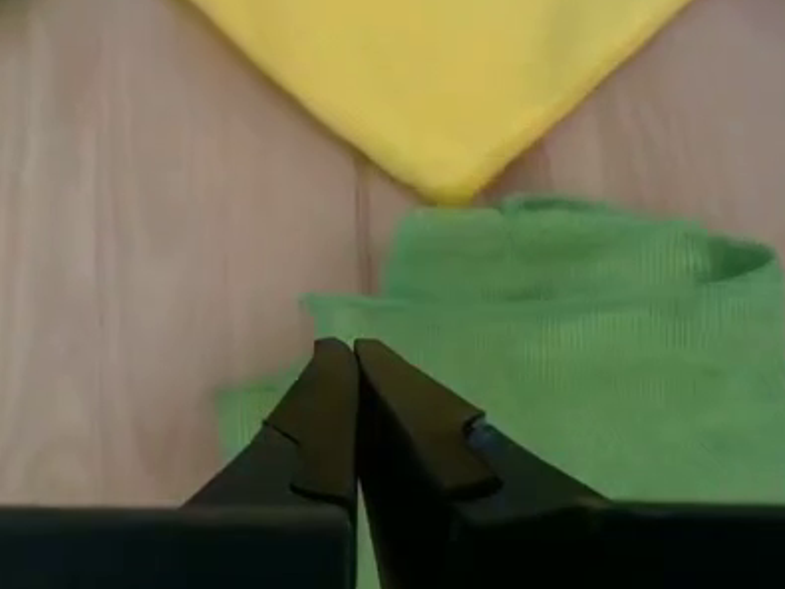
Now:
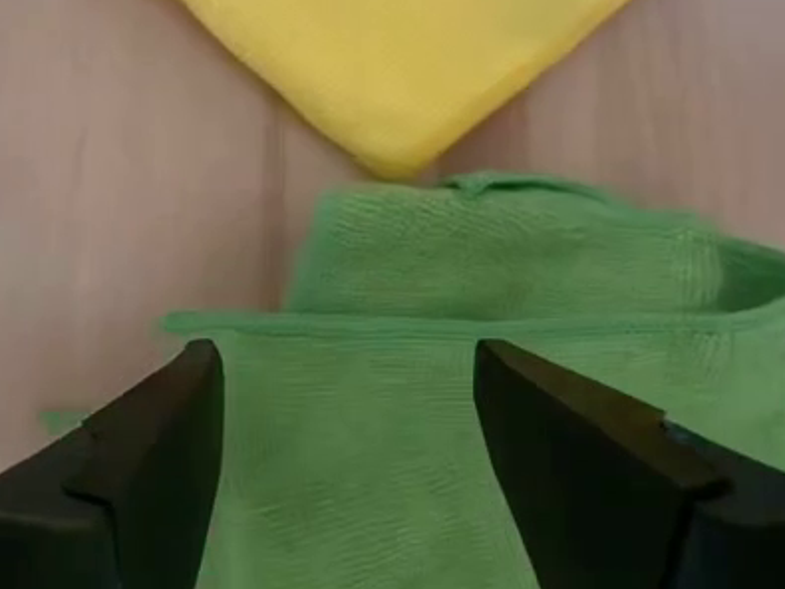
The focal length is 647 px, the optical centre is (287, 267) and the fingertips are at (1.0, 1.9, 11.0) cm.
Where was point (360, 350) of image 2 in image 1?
[436, 326]
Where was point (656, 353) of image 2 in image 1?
[660, 322]
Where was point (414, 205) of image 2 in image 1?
[466, 221]
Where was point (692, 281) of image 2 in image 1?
[686, 264]
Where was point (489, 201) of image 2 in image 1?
[523, 217]
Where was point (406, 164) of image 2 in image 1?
[458, 194]
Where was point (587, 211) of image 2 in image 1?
[599, 219]
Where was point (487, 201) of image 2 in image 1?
[522, 217]
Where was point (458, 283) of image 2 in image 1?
[504, 277]
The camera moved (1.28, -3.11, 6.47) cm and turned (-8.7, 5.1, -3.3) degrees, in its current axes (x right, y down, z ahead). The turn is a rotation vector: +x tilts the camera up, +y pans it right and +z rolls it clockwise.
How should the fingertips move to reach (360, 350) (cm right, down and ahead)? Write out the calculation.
Match in image 1: (436, 326)
Lens distortion: small
With the camera's turn undone = (436, 326) rotated by (8.7, -5.1, 3.3) degrees = (375, 234)
Parallax in y = 234 − 350 = -116 px
Pixels from centre = 234 − 267 = -33 px
Depth = (focal length × move down − pixels from centre × move ahead) ÷ parallax = (647 × (-3.11) − (-33) × 6.47) ÷ (-116) = (-2012.17 − (-213.51)) ÷ (-116) = -1798.66 ÷ (-116) = 15.5 cm
Right of the camera = (x − centre x) × depth ÷ focal length = (360 − 287) × 15.5 ÷ 647 = 1.7 cm
Down from the camera = (y − centre y) × depth ÷ focal length = (350 − 267) × 15.5 ÷ 647 = 2.0 cm
Offset = (right, down, depth) − fingertips = (1.7, 2.0, 15.5) − (1.0, 1.9, 11.0) = (0.7, 0.1, 4.5) cm
Would the fingertips close on that exact spot? no
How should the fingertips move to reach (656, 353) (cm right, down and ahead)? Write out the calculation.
Match in image 1: (660, 322)
Lens distortion: small
With the camera's turn undone = (660, 322) rotated by (8.7, -5.1, 3.3) degrees = (585, 242)
Parallax in y = 242 − 353 = -111 px
Pixels from centre = 242 − 267 = -25 px
Depth = (focal length × move down − pixels from centre × move ahead) ÷ parallax = (647 × (-3.11) − (-25) × 6.47) ÷ (-111) = (-2012.17 − (-161.75)) ÷ (-111) = -1850.42 ÷ (-111) = 16.7 cm
Right of the camera = (x − centre x) × depth ÷ focal length = (656 − 287) × 16.7 ÷ 647 = 9.5 cm
Down from the camera = (y − centre y) × depth ÷ focal length = (353 − 267) × 16.7 ÷ 647 = 2.2 cm
Offset = (right, down, depth) − fingertips = (9.5, 2.2, 16.7) − (1.0, 1.9, 11.0) = (8.5, 0.3, 5.7) cm
Would the fingertips close on that exact spot? no
